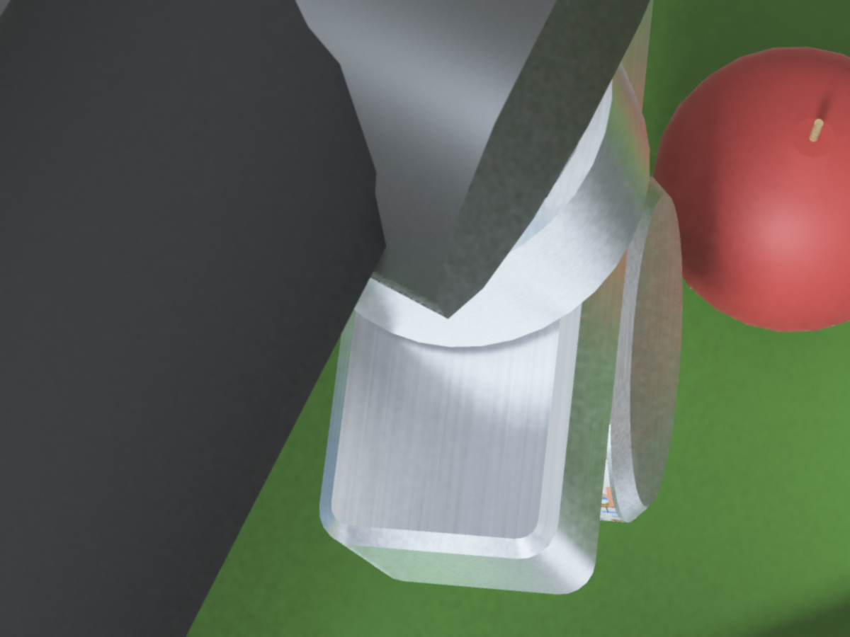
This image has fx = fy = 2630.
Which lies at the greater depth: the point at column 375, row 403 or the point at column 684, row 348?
The point at column 684, row 348

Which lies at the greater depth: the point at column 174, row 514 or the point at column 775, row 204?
The point at column 775, row 204

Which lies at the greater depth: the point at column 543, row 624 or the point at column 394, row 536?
The point at column 543, row 624

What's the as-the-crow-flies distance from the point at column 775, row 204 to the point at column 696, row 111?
0.040 m

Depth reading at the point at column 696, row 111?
0.758 m

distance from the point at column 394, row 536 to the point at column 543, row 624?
0.275 m

